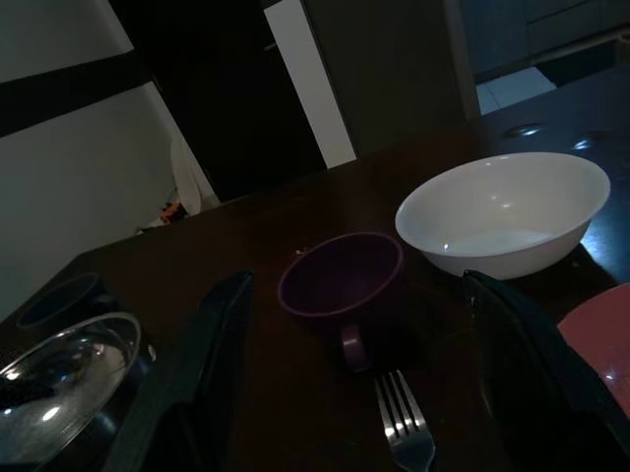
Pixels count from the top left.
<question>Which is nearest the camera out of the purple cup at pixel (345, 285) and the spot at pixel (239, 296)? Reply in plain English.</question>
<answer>Between the purple cup at pixel (345, 285) and the spot at pixel (239, 296), the one closer to the camera is the spot at pixel (239, 296).</answer>
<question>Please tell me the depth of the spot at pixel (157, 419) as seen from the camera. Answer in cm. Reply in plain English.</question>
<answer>From the lens, the spot at pixel (157, 419) is about 6.1cm away.</answer>
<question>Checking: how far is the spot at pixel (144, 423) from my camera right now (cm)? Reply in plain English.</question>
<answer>The depth at the spot at pixel (144, 423) is 6.1cm.</answer>
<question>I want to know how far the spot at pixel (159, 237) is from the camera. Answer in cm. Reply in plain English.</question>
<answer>Measured from the camera, the spot at pixel (159, 237) is 73.9cm away.</answer>
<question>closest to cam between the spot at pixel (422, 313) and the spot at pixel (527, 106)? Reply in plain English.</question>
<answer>Weighing the spot at pixel (422, 313) against the spot at pixel (527, 106) for camera distance, the nearer is the spot at pixel (422, 313).</answer>
